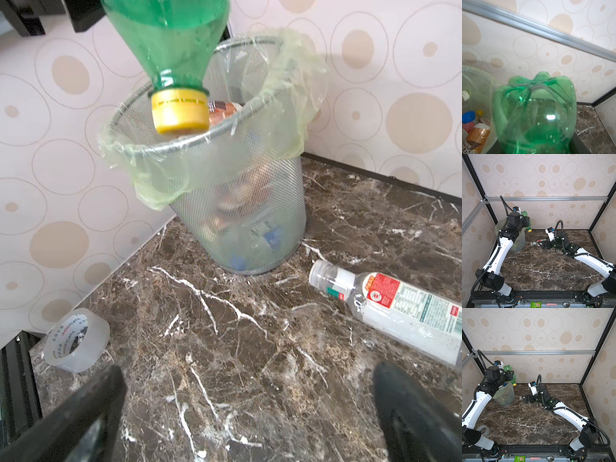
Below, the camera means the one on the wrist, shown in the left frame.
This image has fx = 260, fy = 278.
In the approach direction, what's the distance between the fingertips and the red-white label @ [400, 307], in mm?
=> 181 mm.
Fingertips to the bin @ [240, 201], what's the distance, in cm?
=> 27 cm.
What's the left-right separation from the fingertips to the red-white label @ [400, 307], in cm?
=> Right 19 cm.
